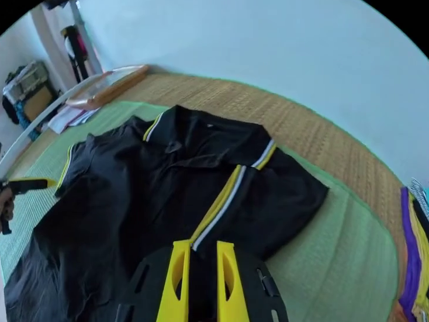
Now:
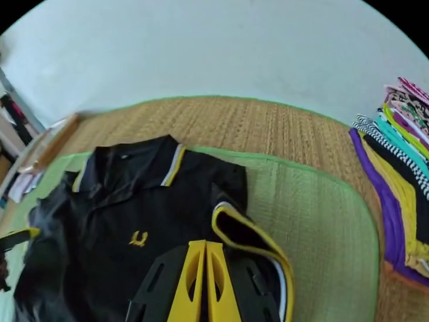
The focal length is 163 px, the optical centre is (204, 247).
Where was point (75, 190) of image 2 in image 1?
[146, 139]
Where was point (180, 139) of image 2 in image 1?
[270, 133]
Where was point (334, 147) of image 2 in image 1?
[387, 197]
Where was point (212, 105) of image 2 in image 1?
[299, 113]
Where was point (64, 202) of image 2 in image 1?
[132, 147]
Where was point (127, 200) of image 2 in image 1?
[212, 169]
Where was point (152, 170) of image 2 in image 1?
[242, 150]
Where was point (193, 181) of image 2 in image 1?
[282, 180]
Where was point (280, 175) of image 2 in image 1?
[348, 205]
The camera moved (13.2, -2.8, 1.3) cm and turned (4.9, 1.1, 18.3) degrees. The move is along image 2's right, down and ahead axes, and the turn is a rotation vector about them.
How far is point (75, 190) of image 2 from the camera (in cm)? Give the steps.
Match in image 1: (146, 139)
Lens distortion: too large to triangulate
Depth by eye ≈ 37.1 cm
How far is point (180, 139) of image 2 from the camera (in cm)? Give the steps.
Match in image 1: (270, 133)
Lens distortion: too large to triangulate
Depth by eye ≈ 37.3 cm
